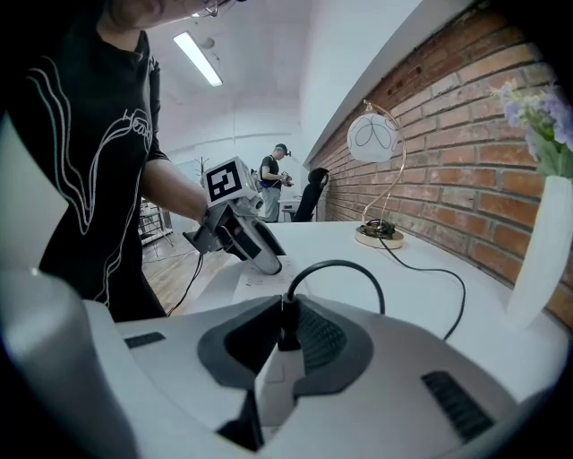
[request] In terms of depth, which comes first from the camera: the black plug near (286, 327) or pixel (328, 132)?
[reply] The black plug near (286, 327) is closer.
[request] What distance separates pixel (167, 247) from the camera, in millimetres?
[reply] Its depth is about 2141 millimeters.
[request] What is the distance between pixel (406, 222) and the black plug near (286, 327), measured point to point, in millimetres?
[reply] roughly 587 millimeters
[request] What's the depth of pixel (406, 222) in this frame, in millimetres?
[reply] Depth: 436 millimeters.
